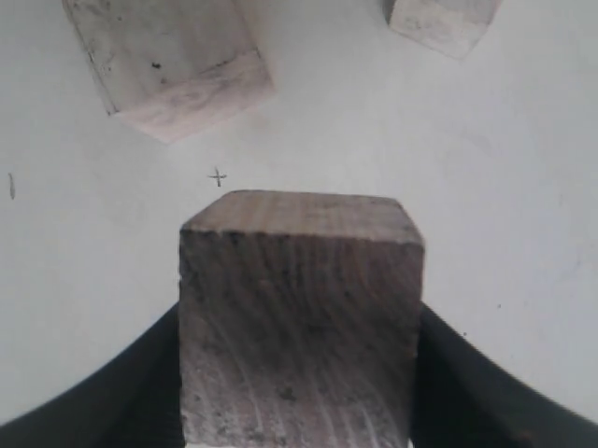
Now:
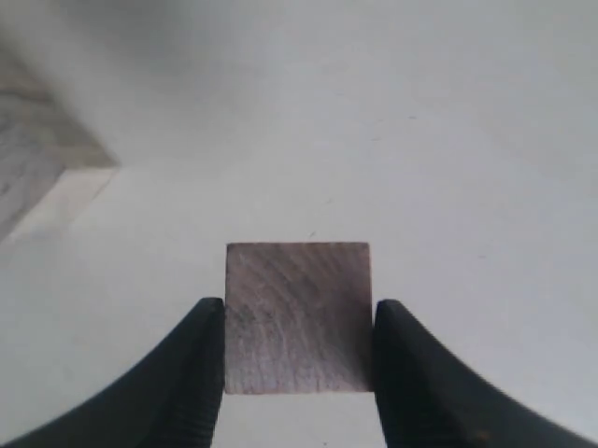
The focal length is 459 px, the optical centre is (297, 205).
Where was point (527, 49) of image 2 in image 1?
out of view
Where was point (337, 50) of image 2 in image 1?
[567, 151]
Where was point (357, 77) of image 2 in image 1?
[577, 183]
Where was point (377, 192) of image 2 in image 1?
[555, 307]
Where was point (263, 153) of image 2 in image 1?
[450, 221]
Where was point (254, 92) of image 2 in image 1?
[466, 159]
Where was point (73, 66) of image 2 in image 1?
[297, 68]
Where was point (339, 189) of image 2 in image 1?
[516, 288]
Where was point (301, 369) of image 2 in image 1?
moved
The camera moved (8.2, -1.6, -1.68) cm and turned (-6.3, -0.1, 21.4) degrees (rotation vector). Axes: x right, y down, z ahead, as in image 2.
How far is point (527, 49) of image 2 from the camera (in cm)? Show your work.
Same point in image 1: out of view, so can't triangulate
Depth by eye ≈ 21.9 cm
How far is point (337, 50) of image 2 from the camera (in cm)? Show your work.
Same point in image 1: (567, 151)
Lens distortion: small
Corrected for the turn = (567, 151) rotated by (6.3, 0.1, -21.4) degrees = (527, 1)
Disparity in x = 527 - 337 = 190 px
Pixels from centre = 527 - 297 = 230 px
Depth = (focal length * move right - pixels from centre * move ahead) / disparity = (459 * 8.2 - 230 * (-1.68)) / 190 = (3763.8 - (-386.4)) / 190 = 4150.2 / 190 = 21.8 cm
